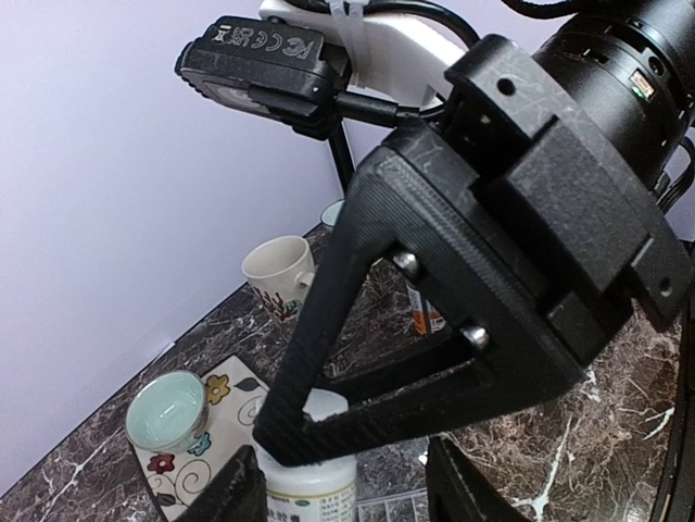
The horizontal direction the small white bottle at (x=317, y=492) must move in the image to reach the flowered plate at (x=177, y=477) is left.
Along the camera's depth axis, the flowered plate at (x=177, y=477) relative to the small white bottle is farther.
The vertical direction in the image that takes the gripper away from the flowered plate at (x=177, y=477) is up.
